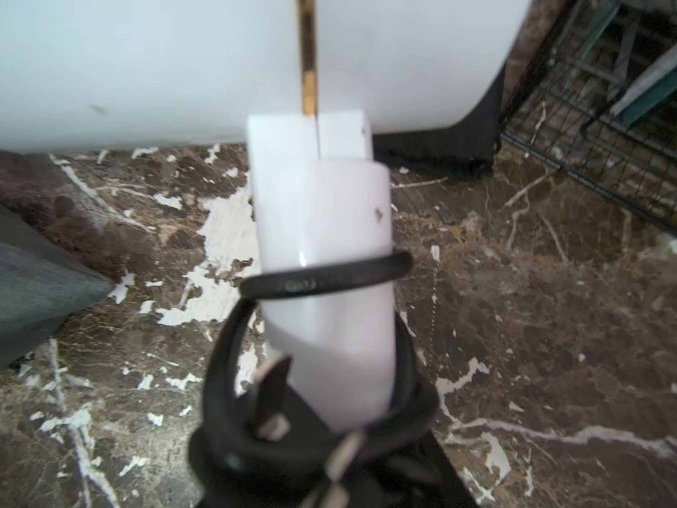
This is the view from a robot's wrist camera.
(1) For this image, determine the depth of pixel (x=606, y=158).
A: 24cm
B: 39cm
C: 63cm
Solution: A
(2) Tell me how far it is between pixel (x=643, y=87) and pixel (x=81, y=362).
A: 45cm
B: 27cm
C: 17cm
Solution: A
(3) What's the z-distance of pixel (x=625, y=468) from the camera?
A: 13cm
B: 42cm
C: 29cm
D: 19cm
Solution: D
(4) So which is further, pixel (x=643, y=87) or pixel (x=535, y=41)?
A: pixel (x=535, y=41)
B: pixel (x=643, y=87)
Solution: A
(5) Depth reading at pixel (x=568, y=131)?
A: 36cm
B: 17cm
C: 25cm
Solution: C
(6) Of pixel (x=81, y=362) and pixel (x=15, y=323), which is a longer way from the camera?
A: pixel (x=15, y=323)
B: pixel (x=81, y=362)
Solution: B
